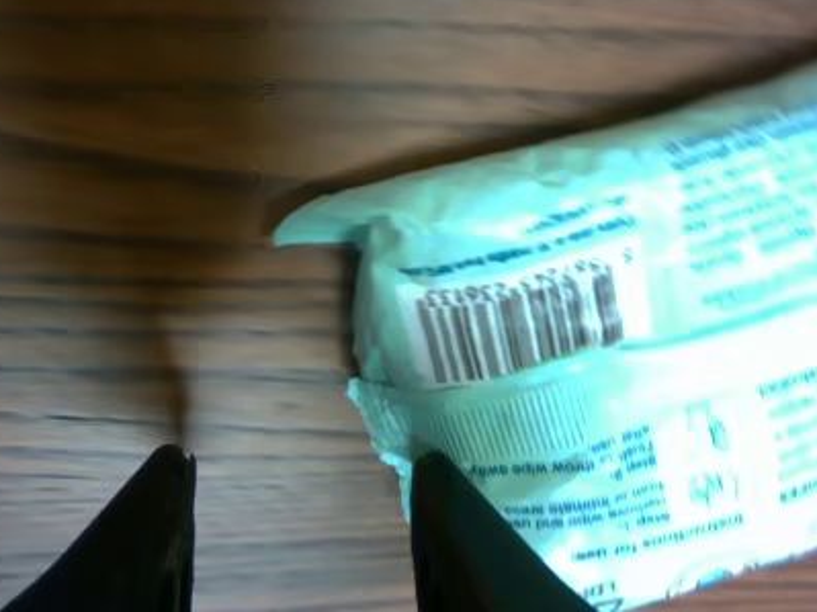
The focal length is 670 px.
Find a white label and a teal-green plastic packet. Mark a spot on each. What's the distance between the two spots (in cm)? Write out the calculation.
White label: at (508, 322), depth ≈ 10.2 cm
Teal-green plastic packet: at (668, 322), depth ≈ 10.7 cm
Offset in the image plane ≈ 2.7 cm
Depth offset = 10.7 − 10.2 = 0.5 cm
Total distance = √(offset in the image plane² + depth offset²) = √(2.7² + 0.5²) = 2.7 cm
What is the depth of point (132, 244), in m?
0.09
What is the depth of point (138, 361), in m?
0.10
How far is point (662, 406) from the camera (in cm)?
11.0
